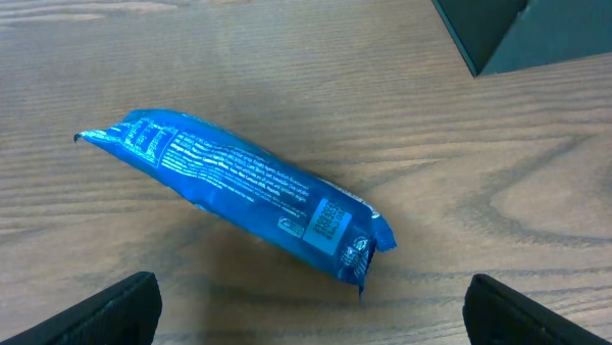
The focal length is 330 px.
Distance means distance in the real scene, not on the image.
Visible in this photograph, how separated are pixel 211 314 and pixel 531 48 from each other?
0.881 feet

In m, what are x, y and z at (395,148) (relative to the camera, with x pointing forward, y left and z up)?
(0.225, -0.061, 0.016)

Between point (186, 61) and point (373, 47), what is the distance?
0.147 metres

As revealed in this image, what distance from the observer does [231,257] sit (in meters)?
0.195

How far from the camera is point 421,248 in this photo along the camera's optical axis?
19.7cm

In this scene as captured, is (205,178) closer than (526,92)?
Yes

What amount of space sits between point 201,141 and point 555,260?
0.217 meters

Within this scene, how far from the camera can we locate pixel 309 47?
263 millimetres

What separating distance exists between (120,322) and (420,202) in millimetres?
175

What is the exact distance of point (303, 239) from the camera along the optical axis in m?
0.165

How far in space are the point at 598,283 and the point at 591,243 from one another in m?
0.023

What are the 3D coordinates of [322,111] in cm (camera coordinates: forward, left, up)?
(23.8, -1.2, 4.3)

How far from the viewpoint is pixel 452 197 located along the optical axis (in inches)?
8.25

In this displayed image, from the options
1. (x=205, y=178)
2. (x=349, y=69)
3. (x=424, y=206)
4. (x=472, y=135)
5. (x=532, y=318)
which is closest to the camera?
(x=532, y=318)

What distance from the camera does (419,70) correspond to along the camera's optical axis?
252 millimetres

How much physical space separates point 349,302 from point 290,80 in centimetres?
16.0

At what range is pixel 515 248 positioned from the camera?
0.196 meters

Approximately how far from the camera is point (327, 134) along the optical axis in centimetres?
23.0

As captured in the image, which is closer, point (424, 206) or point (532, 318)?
point (532, 318)

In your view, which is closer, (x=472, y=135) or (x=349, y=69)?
(x=472, y=135)

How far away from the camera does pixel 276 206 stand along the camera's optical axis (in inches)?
6.67

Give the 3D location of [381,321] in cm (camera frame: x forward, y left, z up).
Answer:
(18.0, -4.2, -8.2)

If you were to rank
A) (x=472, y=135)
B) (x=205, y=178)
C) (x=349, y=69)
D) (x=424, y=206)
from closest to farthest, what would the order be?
(x=205, y=178) → (x=424, y=206) → (x=472, y=135) → (x=349, y=69)
